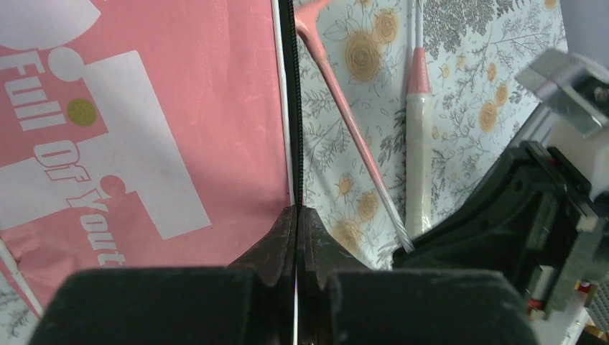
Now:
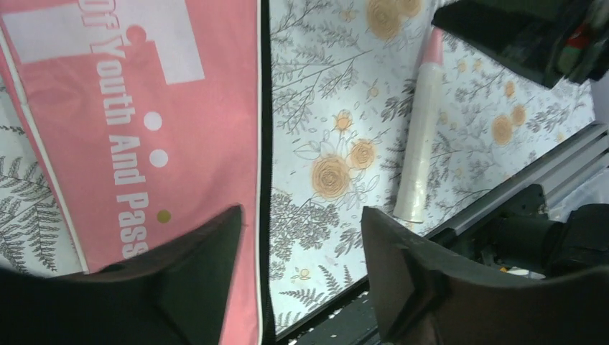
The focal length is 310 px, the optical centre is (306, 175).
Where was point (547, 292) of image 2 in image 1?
on the gripper
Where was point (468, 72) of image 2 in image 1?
[452, 75]
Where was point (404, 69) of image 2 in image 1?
[392, 102]
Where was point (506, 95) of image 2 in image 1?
[489, 80]
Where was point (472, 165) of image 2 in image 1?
[465, 163]
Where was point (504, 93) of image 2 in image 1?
[487, 78]
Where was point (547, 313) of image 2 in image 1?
on the gripper
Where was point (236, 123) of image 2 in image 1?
hidden
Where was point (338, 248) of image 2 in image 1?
hidden
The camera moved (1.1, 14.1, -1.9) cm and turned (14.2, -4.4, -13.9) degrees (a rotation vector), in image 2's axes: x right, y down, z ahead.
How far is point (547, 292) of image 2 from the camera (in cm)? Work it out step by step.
Match in image 1: it moves with the camera, so can't triangulate
Estimated depth ≈ 4.1 cm
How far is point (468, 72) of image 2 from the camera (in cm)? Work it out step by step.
Match in image 1: (452, 75)
Lens distortion: small
Corrected for the turn = (452, 75) rotated by (-14.2, 4.4, 13.9) degrees = (487, 192)
Disparity in y = 192 - 72 = 120 px
Pixels from centre = 192 - 175 = 17 px
Depth = (focal length * move down - pixels from centre * move ahead) / disparity = (310 * 14.1 - 17 * (-1.9)) / 120 = (4371 - (-32.3)) / 120 = 4403.3 / 120 = 36.7 cm
